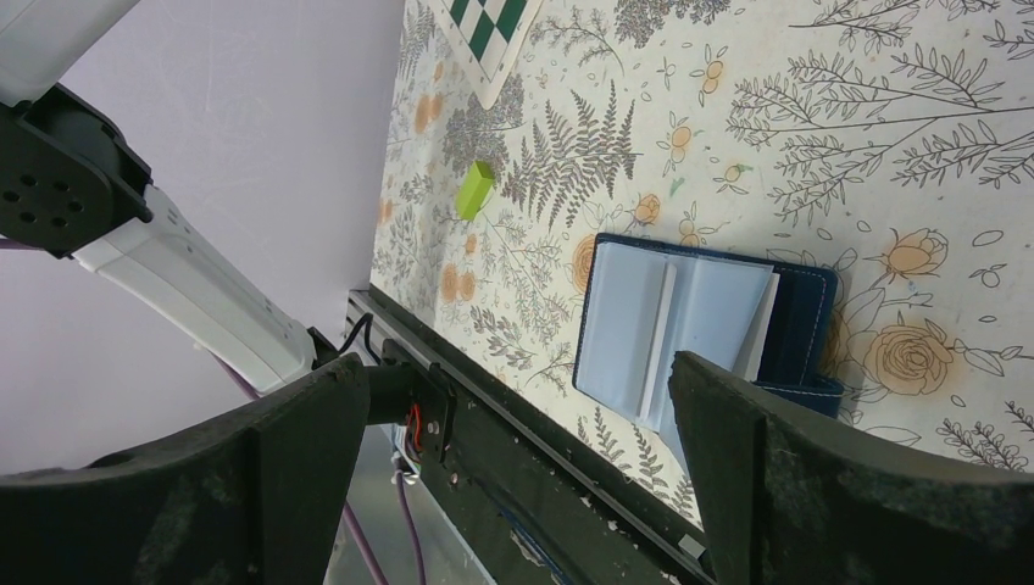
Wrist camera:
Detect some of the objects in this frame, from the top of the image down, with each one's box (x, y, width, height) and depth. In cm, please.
1. green checkered board: [428, 0, 115, 108], 48.5 cm
2. green block: [457, 161, 37, 60], 45.9 cm
3. dark blue notebook cover: [596, 234, 247, 183], 21.3 cm

